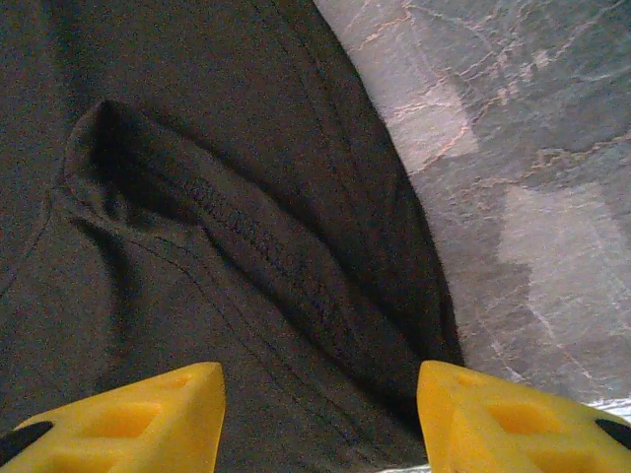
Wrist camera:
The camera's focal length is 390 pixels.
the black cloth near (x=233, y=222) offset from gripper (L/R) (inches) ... left 1.2
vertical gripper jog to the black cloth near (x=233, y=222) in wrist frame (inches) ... up 0.7
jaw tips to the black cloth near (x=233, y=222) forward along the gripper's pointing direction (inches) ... 2.1
